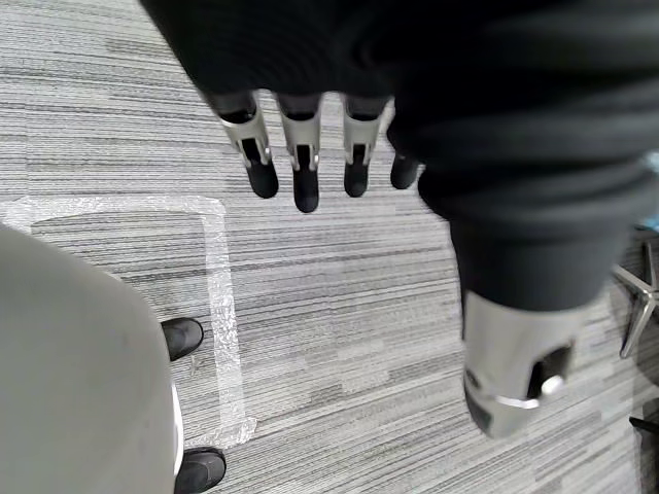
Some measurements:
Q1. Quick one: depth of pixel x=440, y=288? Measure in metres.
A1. 0.759 m

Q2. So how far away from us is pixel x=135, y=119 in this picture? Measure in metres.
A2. 0.551 m

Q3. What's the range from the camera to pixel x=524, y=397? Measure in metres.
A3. 0.070 m

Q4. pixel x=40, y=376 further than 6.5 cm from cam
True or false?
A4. true

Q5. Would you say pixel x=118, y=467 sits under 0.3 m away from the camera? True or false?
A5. true

